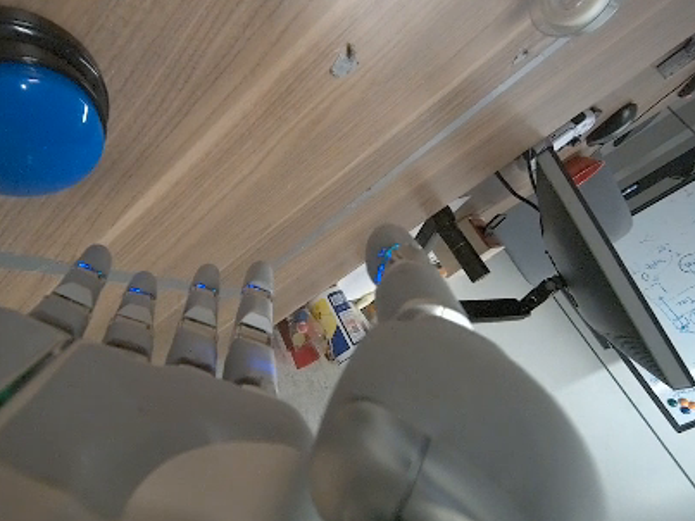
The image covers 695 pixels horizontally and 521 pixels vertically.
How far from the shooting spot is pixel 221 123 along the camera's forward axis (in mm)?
261

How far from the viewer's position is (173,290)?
1.383 feet

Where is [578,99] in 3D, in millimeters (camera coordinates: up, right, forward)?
(204, 307, 614)

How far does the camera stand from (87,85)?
16.8cm

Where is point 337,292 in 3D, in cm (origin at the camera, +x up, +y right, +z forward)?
(-7.9, -3.5, 102.5)

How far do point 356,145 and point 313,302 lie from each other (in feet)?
2.255

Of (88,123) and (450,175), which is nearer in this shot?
(88,123)

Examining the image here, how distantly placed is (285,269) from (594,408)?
196.2cm

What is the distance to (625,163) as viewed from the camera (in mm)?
1850

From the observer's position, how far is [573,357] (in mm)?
2063

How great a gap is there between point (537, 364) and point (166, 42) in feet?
7.311

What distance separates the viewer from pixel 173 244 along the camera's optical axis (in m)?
0.345

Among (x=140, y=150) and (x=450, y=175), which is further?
(x=450, y=175)

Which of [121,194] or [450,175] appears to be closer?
[121,194]

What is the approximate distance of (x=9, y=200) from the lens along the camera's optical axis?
0.205m

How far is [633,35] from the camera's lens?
0.526 m

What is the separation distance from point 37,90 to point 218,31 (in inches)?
3.94

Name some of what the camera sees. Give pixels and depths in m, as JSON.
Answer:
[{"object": "blue button", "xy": [7, 99], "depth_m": 0.143}]
